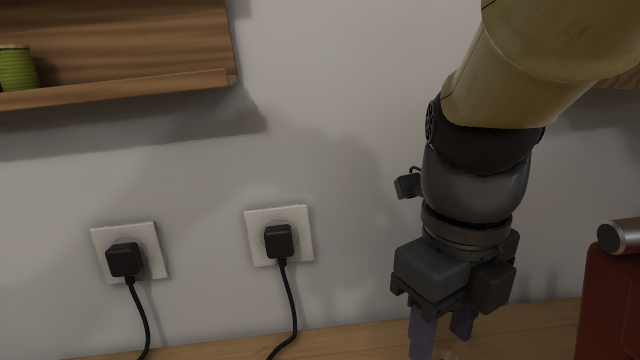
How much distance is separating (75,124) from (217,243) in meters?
0.224

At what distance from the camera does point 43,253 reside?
1.574ft

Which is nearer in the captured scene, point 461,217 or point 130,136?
point 461,217

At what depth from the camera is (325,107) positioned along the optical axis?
17.39 inches

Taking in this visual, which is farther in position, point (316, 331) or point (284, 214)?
point (316, 331)

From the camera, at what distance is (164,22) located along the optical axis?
395mm

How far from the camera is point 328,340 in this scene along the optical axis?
1.585 ft

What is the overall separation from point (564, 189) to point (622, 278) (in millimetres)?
275

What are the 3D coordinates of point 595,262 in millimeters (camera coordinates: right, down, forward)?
(208, 62, 272)

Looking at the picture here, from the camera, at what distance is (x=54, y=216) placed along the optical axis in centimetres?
46.6

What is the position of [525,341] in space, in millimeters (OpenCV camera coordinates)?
(254, 200, 446)

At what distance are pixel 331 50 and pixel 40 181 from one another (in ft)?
1.298

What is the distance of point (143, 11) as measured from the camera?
39.1 cm

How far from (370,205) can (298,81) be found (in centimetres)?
18.5

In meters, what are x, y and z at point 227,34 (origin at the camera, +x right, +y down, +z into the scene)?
(-0.103, -0.162, 0.401)

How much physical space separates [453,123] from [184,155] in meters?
0.333

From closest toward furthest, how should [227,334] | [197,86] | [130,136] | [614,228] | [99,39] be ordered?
[614,228] → [197,86] → [99,39] → [130,136] → [227,334]

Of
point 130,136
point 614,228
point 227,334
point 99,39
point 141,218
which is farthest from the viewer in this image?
point 227,334

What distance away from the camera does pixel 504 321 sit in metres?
0.482

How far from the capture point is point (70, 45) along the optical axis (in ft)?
1.303

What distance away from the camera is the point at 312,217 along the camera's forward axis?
483 millimetres

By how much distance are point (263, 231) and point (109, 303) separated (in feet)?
0.810

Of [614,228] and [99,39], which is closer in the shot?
[614,228]
